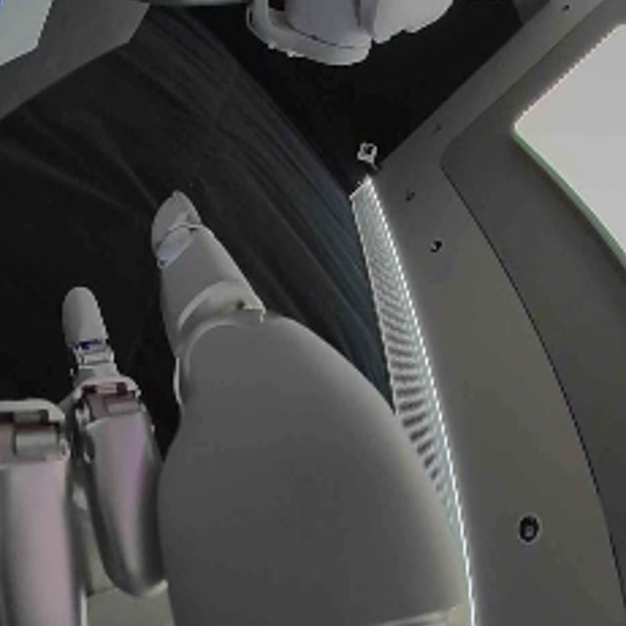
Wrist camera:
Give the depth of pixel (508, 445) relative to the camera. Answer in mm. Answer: 1400 millimeters
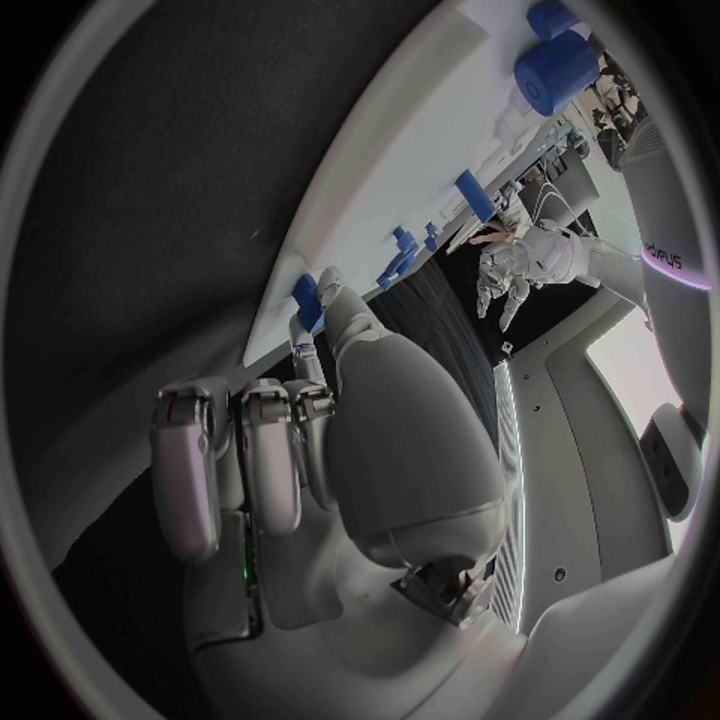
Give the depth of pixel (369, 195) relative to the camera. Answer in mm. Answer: 75 millimeters
